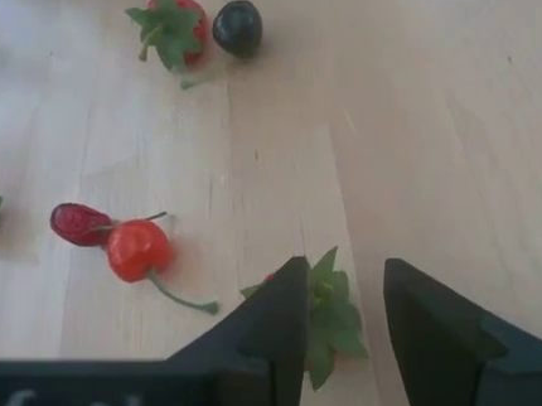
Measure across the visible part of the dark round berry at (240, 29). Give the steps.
Physical span ≈ 2.4 cm
Edges: (212, 29), (262, 29)
Apparent span = 262 − 212 = 50 px
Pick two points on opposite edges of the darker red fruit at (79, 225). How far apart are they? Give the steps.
Physical span ≈ 1.8 cm
Edges: (72, 243), (87, 206)
Apparent span = √((87 − 72)² + (243 − 206)²) = 40 px
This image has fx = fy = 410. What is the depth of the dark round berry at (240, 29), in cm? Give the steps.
Depth = focal length × physical span ÷ apparent span = 410 × 2.4 ÷ 50 = 19.7 cm
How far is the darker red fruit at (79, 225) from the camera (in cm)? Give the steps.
Depth = focal length × physical span ÷ apparent span = 410 × 1.8 ÷ 40 = 18.4 cm
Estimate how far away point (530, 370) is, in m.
0.054
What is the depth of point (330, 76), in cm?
17.7
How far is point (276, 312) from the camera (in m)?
0.072
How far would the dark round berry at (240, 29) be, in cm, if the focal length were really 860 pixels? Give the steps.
Depth = focal length × physical span ÷ apparent span = 860 × 2.4 ÷ 50 = 41.3 cm
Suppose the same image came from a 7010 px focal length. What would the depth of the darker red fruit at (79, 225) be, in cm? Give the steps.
Depth = focal length × physical span ÷ apparent span = 7010 × 1.8 ÷ 40 = 315.4 cm
